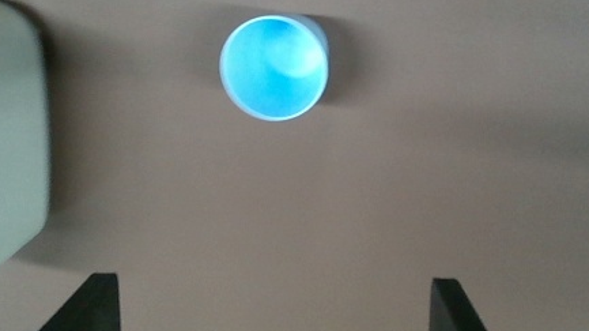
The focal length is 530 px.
Estimate the distance from the camera to the pale blue cup near (275, 53). Give it in mm. Return JSON. -> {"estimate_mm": 454}
Determine the left-right offset of the pale blue cup near (275, 53) from the fingertips. Give it in mm. Return JSON. Positive means right. -> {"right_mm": -19}
